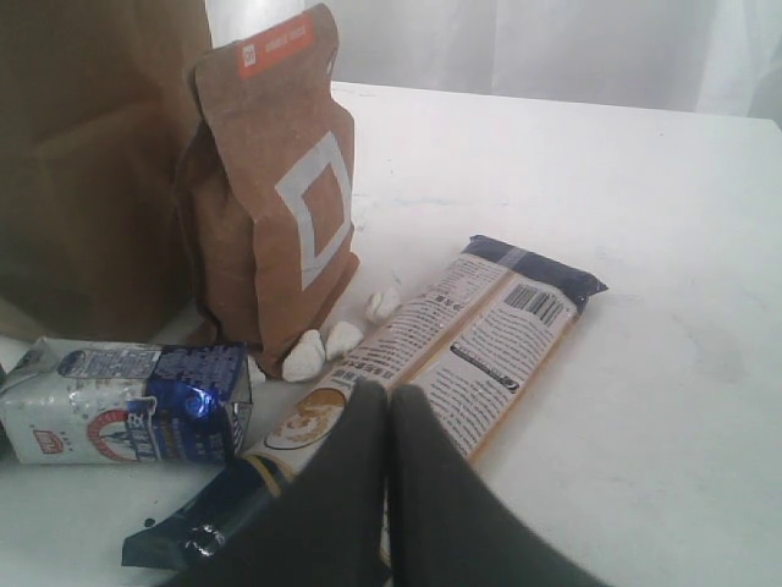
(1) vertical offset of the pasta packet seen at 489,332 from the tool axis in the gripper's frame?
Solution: The up/down offset of the pasta packet seen at 489,332 from the tool axis, in the gripper's own frame, is 9 cm down.
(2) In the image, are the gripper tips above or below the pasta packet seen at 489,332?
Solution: The gripper tips appear below the pasta packet seen at 489,332 in the image.
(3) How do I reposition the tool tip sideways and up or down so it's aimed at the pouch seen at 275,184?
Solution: Lining the jaws up with the pouch seen at 275,184 requires a translation of 5 cm left and 1 cm up.
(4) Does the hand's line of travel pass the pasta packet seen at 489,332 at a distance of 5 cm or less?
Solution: no
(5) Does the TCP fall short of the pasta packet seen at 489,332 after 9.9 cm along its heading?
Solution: yes
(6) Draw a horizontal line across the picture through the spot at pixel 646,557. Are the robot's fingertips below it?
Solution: No.
